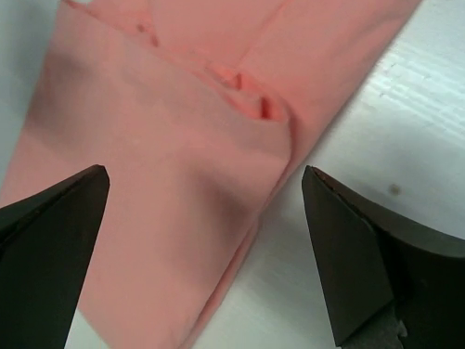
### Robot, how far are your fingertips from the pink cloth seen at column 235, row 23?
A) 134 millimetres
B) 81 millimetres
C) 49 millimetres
A)

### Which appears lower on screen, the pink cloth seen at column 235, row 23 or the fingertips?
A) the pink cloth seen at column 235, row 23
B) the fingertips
B)

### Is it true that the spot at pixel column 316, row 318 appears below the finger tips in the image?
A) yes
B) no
A)

